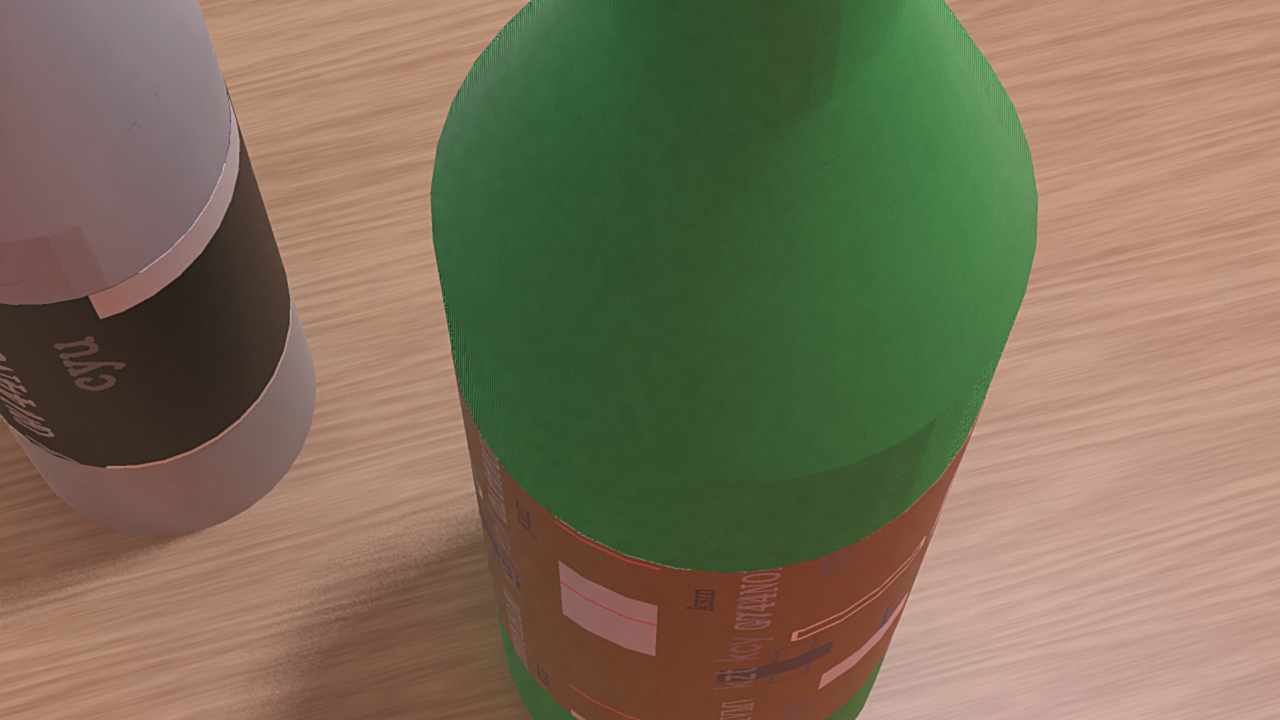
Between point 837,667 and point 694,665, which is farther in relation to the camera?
point 837,667

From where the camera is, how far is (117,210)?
35.1 centimetres

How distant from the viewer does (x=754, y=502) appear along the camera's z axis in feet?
0.951

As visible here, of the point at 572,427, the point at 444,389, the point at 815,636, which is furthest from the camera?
the point at 444,389

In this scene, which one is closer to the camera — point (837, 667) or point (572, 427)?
point (572, 427)

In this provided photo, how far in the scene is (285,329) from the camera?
0.444 meters

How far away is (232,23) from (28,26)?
0.652 feet

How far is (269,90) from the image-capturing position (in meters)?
0.513

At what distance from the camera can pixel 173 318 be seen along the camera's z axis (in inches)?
15.36

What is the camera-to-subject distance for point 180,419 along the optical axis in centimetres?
42.4

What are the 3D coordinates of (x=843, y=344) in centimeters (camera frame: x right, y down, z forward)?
(2.3, -0.2, 27.0)

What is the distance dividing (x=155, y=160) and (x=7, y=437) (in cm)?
15.0

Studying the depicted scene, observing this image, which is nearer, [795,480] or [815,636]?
[795,480]

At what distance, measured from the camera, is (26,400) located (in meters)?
0.411

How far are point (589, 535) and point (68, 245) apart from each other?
9.5cm

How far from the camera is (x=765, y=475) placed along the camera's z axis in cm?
28.2

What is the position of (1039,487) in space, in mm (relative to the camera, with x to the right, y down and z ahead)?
(81, 26, 480)

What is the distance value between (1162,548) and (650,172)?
0.825 ft

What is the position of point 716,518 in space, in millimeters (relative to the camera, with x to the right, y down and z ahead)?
(10, 20, 296)

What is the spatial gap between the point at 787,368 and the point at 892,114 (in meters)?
0.034

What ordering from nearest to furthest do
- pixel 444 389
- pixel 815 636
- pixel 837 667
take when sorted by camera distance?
pixel 815 636 → pixel 837 667 → pixel 444 389

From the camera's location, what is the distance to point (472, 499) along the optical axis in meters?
0.478

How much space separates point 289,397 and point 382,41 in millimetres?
97
